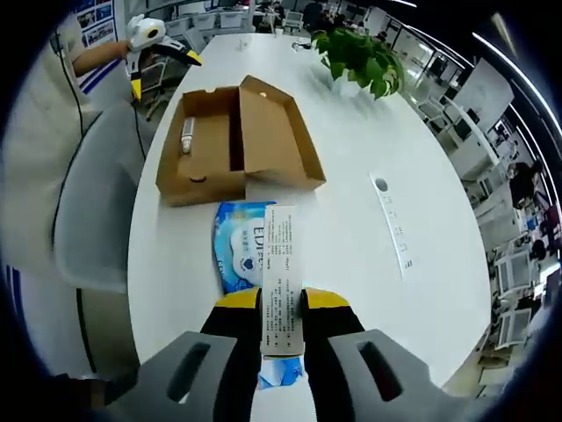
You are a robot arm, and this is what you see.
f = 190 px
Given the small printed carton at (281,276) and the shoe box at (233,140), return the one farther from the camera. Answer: The shoe box, it's more distant.
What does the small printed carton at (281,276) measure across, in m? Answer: Close to 0.026 meters.
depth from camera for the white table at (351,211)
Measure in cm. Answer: Roughly 38.1 centimeters.
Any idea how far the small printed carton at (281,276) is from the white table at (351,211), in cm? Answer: Estimated: 30.5 centimeters.
